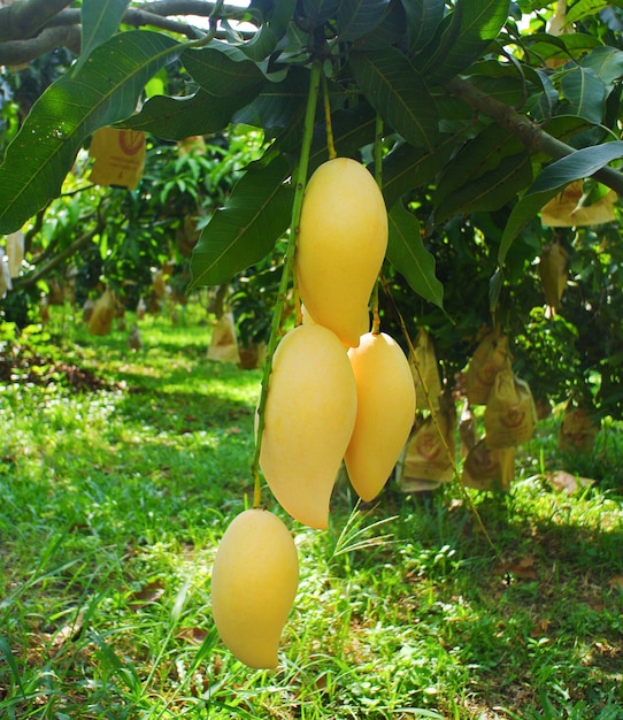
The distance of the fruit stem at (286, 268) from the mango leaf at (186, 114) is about 20cm.
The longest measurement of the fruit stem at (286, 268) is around 31cm.
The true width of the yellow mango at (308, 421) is 6cm.
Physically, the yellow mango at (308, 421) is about 13cm in length.
